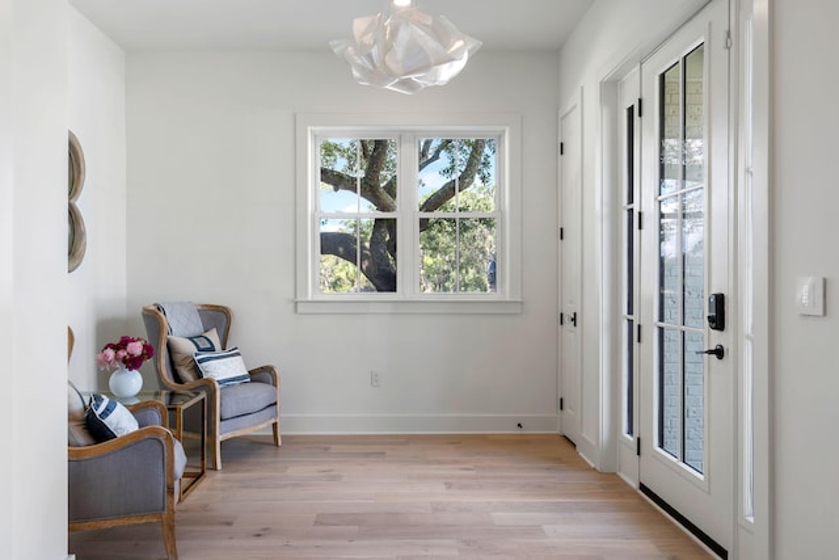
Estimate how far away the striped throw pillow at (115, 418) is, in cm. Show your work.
Edges: (84, 421), (137, 421)
Physical size ≈ 22.2 cm
Size in the image = 137 - 84 = 53 px
Focal length ≈ 620 px
Depth = focal length × physical size / size in the image = 620 × 22.2 / 53 = 259.7 cm
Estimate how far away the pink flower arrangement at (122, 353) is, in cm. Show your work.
Edges: (99, 352), (154, 355)
Physical size ≈ 30.3 cm
Size in the image = √((154 - 99)² + (355 - 352)²) = 55 px
Depth = focal length × physical size / size in the image = 620 × 30.3 / 55 = 341.6 cm
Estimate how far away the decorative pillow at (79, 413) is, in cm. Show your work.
Edges: (70, 381), (71, 446)
Physical size ≈ 27.1 cm
Size in the image = √((71 - 70)² + (446 - 381)²) = 65 px
Depth = focal length × physical size / size in the image = 620 × 27.1 / 65 = 258.5 cm
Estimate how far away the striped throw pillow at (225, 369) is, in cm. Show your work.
Edges: (197, 368), (246, 368)
Physical size ≈ 32.8 cm
Size in the image = 246 - 197 = 49 px
Depth = focal length × physical size / size in the image = 620 × 32.8 / 49 = 415.0 cm
